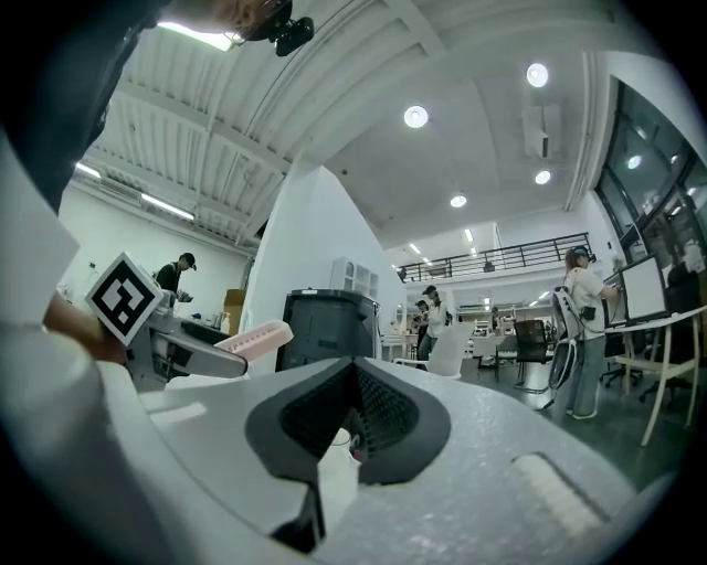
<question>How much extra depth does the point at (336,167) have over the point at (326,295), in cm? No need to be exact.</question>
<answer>359 centimetres</answer>
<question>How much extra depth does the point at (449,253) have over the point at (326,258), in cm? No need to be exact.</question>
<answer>333 centimetres</answer>
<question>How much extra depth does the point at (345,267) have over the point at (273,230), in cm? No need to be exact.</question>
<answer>143 centimetres</answer>
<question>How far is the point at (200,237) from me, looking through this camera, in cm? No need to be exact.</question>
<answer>301 centimetres</answer>
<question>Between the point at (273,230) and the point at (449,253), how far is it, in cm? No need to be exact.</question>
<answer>640 centimetres</answer>
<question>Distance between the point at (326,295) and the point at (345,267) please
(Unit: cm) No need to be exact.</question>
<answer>158 centimetres</answer>
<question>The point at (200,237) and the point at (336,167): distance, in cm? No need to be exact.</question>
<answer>420 centimetres</answer>
